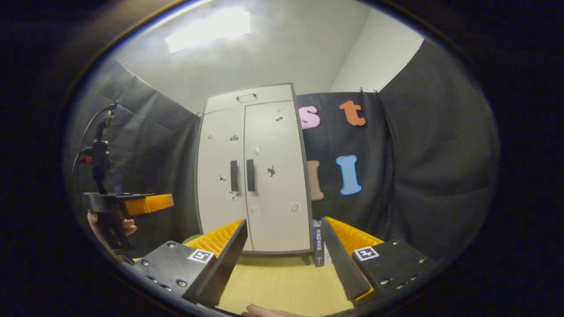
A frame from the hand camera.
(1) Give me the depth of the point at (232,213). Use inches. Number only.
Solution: 21.6
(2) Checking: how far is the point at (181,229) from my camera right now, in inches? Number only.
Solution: 33.7
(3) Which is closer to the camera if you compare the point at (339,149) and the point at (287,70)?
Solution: point at (339,149)
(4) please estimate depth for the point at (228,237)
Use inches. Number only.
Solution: 3.9
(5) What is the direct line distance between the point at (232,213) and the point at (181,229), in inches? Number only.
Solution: 33.5
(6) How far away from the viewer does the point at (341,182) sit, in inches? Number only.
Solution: 36.7
